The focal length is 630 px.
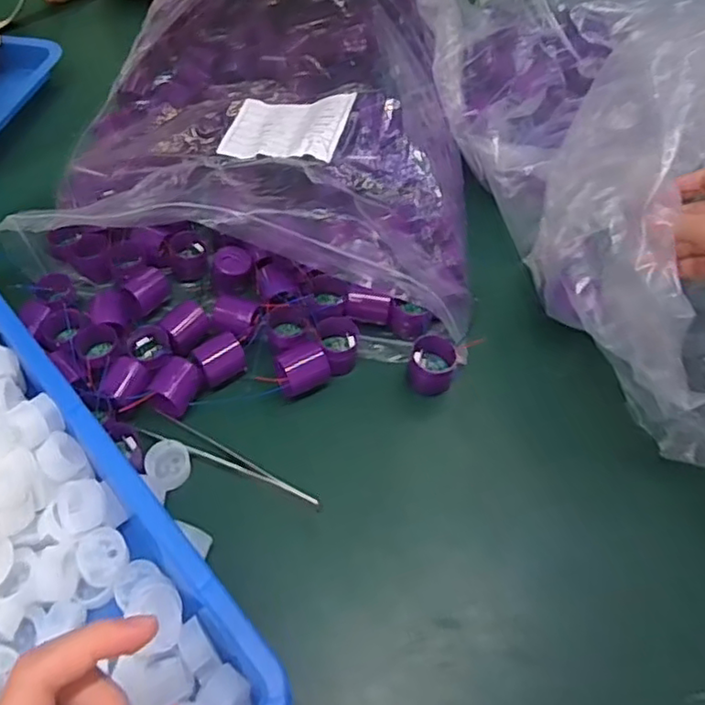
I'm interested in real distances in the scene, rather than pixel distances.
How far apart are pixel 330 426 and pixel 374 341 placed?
0.234 feet

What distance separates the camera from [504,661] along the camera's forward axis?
37.4 cm

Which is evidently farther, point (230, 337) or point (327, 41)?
point (327, 41)

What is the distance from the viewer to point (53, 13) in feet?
2.403

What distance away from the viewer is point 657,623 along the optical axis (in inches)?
15.51

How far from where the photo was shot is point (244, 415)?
0.433 m

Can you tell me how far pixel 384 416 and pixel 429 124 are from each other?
0.240 m

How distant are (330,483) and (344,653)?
89mm

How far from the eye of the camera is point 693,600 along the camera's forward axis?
1.320 ft

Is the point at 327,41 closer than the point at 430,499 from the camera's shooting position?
No

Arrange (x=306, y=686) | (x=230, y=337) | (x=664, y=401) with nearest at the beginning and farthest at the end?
(x=306, y=686)
(x=664, y=401)
(x=230, y=337)

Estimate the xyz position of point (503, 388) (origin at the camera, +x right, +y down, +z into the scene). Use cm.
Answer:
(9.7, 1.9, 47.0)

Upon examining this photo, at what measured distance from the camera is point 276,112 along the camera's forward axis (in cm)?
48.9

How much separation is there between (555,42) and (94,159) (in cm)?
39.6

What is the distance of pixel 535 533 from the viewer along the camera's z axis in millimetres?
416

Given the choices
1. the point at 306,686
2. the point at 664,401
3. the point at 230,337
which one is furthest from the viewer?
the point at 230,337

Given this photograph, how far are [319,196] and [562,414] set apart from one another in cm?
21.1

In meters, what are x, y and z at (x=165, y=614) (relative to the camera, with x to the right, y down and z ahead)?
(-0.098, 0.129, 0.340)

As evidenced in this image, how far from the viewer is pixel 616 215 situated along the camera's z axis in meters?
0.400

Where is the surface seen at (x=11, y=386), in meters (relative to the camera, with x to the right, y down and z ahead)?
(-0.213, 0.022, 0.374)

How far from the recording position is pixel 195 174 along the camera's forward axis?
41.0cm

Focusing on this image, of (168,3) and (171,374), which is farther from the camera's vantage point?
(168,3)

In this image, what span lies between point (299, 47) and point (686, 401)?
0.434 m
